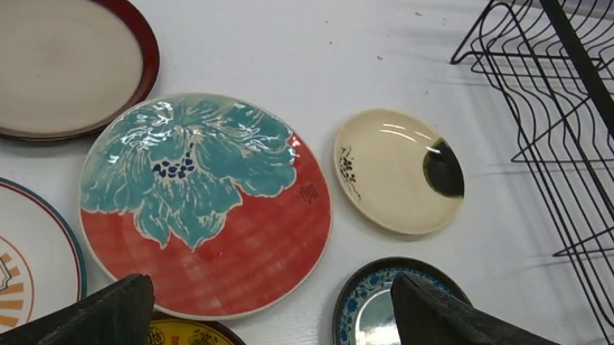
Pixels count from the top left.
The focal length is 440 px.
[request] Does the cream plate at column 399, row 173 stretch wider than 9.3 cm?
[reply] Yes
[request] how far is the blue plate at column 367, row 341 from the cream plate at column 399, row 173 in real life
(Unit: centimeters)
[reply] My estimate is 18.8 cm.
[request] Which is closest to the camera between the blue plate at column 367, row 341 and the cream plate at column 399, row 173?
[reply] The blue plate is the nearer one.
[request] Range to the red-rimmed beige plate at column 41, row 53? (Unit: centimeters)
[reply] Roughly 40.1 cm from the viewpoint.
